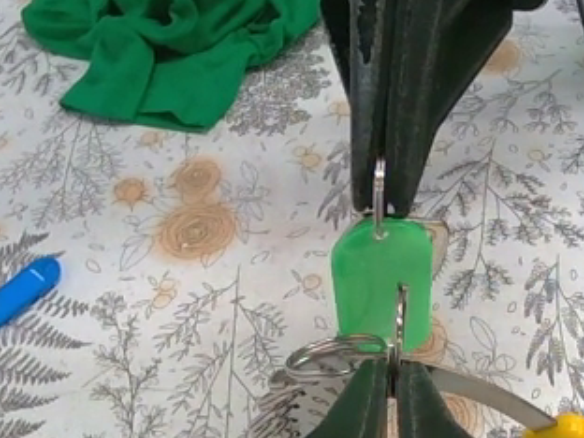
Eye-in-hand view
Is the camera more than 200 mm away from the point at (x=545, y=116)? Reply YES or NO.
YES.

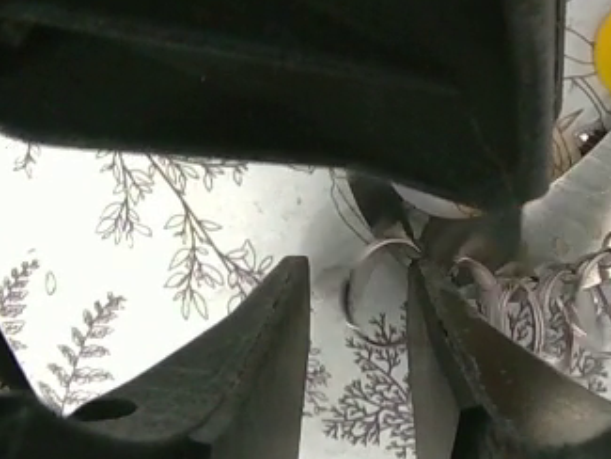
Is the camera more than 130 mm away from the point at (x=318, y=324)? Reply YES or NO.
YES.

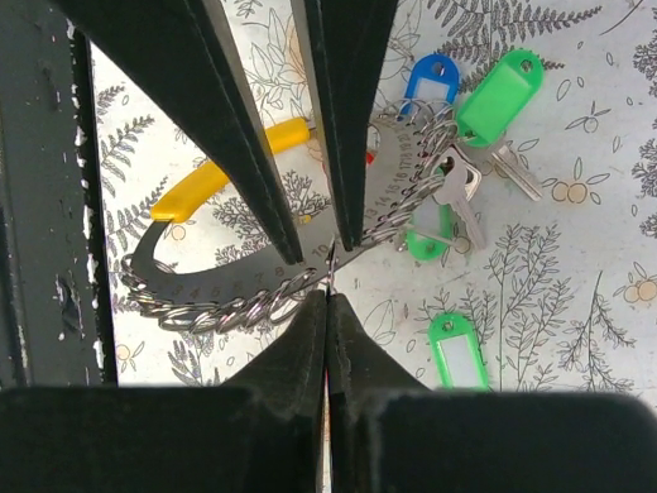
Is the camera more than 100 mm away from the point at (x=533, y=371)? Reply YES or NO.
YES.

